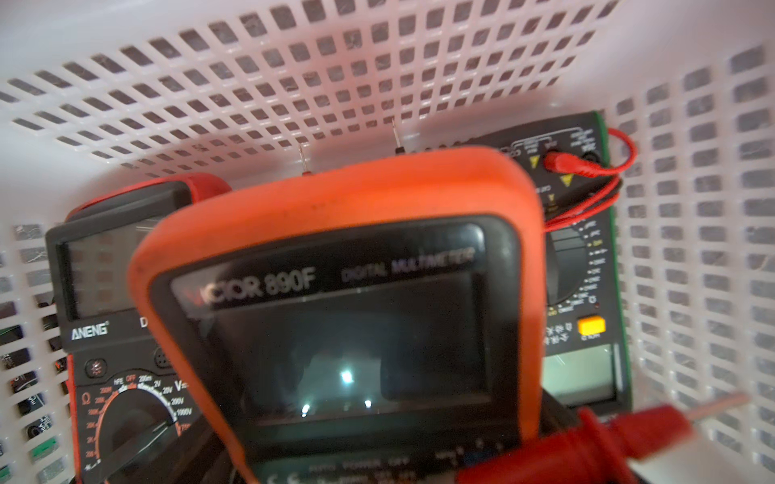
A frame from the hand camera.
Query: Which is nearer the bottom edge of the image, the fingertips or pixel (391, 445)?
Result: pixel (391, 445)
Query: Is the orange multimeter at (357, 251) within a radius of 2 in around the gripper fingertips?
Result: no
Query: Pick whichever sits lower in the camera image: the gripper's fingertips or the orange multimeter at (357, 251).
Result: the gripper's fingertips
